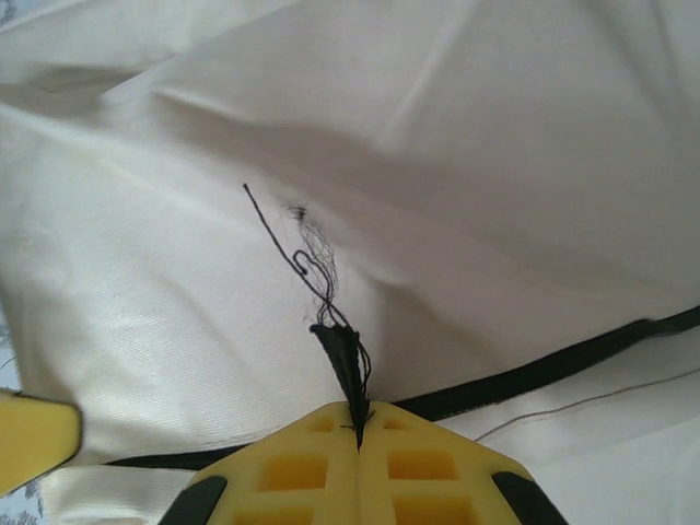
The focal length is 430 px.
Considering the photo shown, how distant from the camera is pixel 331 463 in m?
0.067

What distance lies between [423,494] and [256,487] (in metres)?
0.024

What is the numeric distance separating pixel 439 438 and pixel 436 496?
0.015 m

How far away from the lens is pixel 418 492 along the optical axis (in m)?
0.059

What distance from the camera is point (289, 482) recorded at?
0.238 ft

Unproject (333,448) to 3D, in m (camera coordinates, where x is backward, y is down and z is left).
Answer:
(-0.071, 0.031, 0.003)

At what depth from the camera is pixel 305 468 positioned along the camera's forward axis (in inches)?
2.82

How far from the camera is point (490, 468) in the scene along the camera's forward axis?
0.064 m

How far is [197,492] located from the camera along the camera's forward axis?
0.197 feet

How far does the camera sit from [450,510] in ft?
0.192

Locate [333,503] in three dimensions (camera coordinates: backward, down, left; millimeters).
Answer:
(-57, 32, 3)

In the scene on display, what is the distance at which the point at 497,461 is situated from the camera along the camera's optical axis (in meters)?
0.066
